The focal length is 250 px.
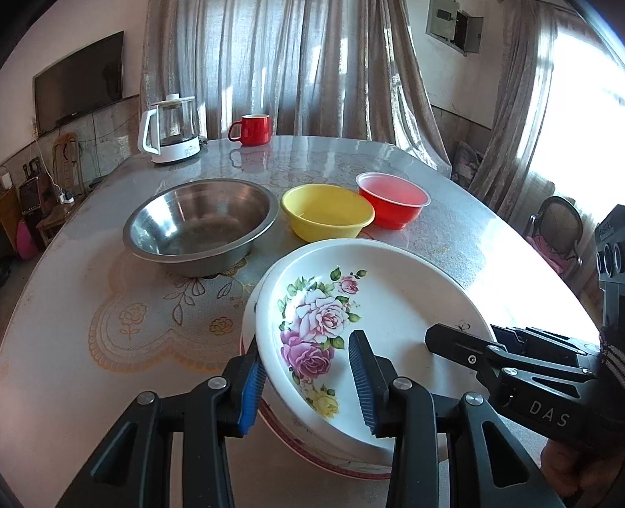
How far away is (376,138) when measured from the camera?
1618 millimetres

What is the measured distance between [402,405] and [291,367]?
6.3 centimetres

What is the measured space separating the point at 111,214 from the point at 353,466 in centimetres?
48.0

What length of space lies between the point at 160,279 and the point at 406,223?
33.4cm

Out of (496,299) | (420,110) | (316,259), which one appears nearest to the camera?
(316,259)

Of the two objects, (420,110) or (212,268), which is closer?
(212,268)

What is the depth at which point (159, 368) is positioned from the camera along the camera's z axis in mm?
153

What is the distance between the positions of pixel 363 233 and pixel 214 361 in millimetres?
245

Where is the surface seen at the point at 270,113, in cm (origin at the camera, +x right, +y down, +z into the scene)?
(-30.4, -103.3, 157.1)

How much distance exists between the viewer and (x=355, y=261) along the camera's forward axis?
16.9 cm

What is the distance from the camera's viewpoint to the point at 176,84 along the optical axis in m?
1.226

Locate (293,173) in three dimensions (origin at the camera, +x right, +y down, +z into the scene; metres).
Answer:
(-0.038, -0.164, 0.481)

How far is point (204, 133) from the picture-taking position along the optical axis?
1512mm

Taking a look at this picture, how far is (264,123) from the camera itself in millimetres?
607

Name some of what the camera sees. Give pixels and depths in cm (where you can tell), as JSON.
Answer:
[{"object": "glass kettle", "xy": [170, 128]}, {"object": "red mug", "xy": [251, 129], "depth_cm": 60.2}, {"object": "yellow bowl", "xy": [325, 210], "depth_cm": 33.9}, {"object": "white rose-pattern plate", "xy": [392, 308], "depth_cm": 16.0}, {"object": "red bowl", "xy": [392, 200]}, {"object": "steel bowl", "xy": [200, 224], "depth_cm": 28.7}]

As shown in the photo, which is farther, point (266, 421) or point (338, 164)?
point (338, 164)

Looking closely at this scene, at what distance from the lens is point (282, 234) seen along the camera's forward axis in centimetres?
30.8

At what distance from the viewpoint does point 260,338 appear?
0.318ft
